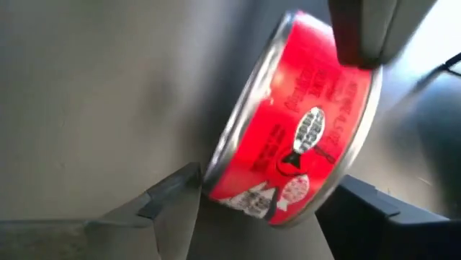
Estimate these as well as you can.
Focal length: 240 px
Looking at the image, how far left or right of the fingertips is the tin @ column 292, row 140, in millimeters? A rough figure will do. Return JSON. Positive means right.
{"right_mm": 6}
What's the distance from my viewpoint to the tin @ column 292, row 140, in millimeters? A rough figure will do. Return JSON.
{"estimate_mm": 69}
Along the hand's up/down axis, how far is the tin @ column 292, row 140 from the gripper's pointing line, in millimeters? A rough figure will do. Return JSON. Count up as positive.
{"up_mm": 29}
